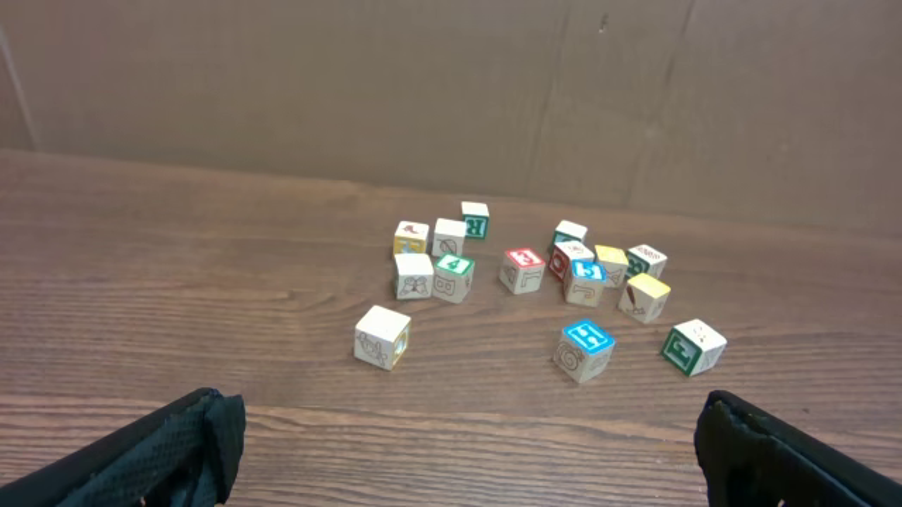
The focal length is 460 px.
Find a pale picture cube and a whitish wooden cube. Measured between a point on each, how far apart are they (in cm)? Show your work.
Pale picture cube: pixel (384, 326), depth: about 32.3 cm
Whitish wooden cube: pixel (694, 347), depth: about 35.4 cm
Gap in the image plane: about 23.7 cm
Depth gap = 35.4 - 32.3 = 3.1 cm
Total distance = sqrt(gap in the image plane^2 + depth gap^2) = sqrt(23.7^2 + 3.1^2) = 23.9 cm
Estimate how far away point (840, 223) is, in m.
0.69
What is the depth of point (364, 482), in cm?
25.3
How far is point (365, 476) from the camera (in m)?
0.26
